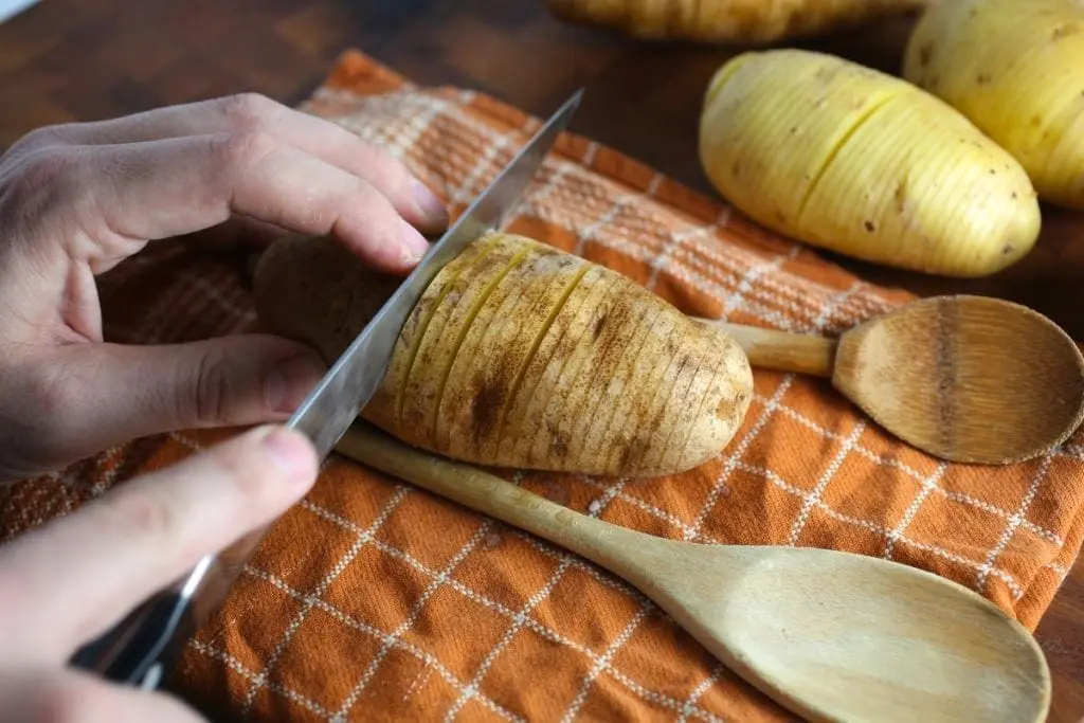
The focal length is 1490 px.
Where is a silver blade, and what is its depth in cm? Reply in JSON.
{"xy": [394, 313], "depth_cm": 38.9}
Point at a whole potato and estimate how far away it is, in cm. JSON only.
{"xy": [862, 166], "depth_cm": 45.1}
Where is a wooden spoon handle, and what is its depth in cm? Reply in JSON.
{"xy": [493, 498], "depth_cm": 40.2}
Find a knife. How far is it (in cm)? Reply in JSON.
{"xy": [312, 418], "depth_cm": 35.7}
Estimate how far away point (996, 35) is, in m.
0.467
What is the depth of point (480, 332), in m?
0.392
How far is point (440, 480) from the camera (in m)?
0.408
